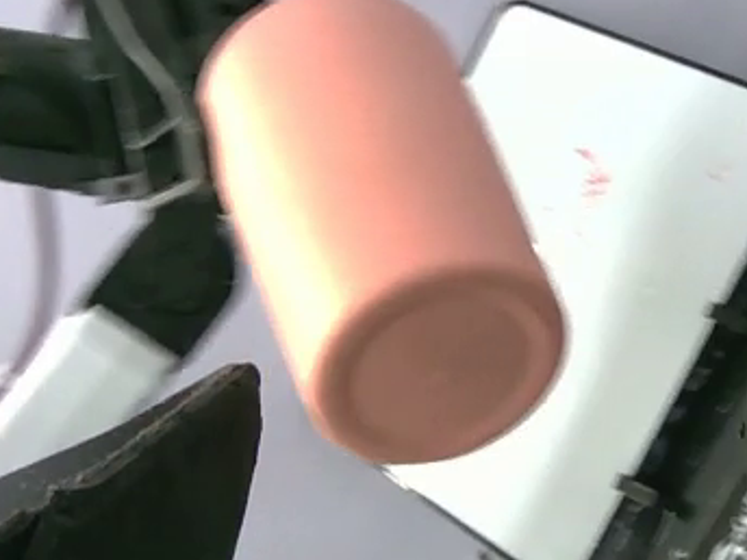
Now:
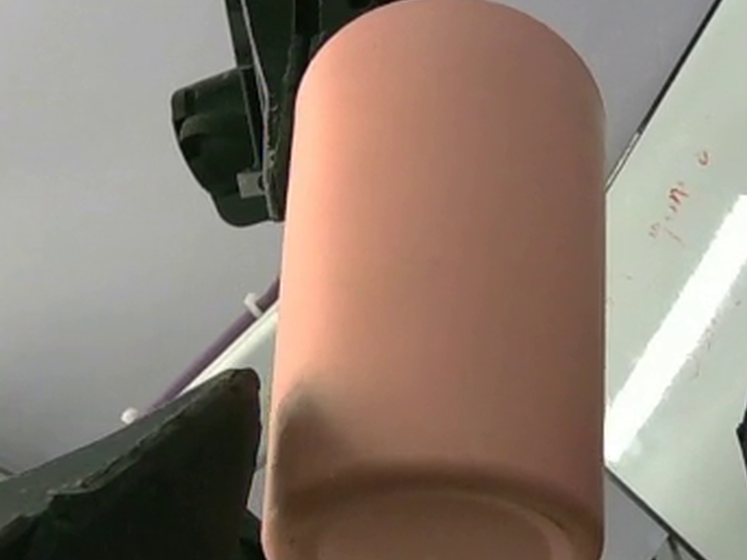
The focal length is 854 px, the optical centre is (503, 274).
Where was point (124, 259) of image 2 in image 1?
out of view
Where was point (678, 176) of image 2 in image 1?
hidden
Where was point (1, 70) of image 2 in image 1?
out of view
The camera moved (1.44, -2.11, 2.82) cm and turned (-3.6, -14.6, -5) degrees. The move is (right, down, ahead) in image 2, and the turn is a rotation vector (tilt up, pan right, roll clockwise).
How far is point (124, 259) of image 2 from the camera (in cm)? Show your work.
In image 1: out of view, so can't triangulate
Depth by eye ≈ 75.0 cm
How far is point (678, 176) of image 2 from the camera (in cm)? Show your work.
In image 1: hidden, so can't triangulate
Depth by eye ≈ 68.9 cm
